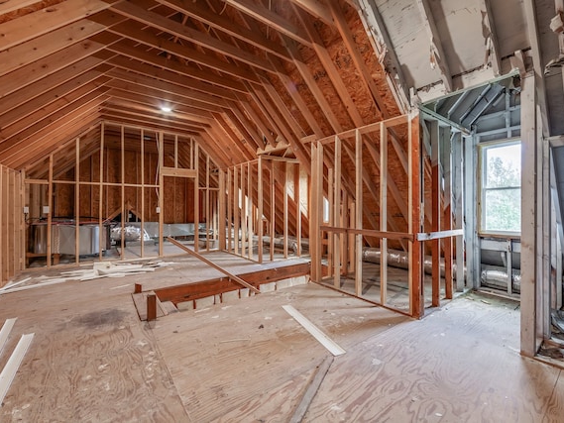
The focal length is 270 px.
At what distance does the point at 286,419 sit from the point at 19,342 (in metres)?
2.57

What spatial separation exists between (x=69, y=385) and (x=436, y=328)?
3146 mm

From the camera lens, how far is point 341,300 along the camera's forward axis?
3528mm

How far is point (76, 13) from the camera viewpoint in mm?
2507

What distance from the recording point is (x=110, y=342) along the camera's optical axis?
2.50 metres

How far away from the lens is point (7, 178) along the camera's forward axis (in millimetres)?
4591

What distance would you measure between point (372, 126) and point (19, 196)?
629cm

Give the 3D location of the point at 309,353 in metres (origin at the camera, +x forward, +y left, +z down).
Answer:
(2.25, -0.24, 1.19)

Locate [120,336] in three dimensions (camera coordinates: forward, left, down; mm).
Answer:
(2609, 1527, 1184)

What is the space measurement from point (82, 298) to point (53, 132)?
302 cm

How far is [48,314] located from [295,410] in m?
3.19

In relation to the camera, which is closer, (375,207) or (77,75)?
(77,75)

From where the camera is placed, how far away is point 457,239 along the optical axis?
3763 mm

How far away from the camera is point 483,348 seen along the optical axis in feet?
7.56

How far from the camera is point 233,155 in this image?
681cm

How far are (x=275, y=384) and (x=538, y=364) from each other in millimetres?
2078

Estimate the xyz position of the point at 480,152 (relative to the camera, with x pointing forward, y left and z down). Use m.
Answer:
(3.97, -3.01, -0.90)

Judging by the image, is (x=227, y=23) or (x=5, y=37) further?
(x=227, y=23)

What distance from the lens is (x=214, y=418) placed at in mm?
1563

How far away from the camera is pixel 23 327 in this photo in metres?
2.84

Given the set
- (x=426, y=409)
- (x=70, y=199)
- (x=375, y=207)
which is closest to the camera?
(x=426, y=409)

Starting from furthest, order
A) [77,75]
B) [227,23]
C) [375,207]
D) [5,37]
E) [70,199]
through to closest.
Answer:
[70,199], [375,207], [77,75], [227,23], [5,37]

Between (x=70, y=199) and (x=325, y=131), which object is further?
(x=70, y=199)
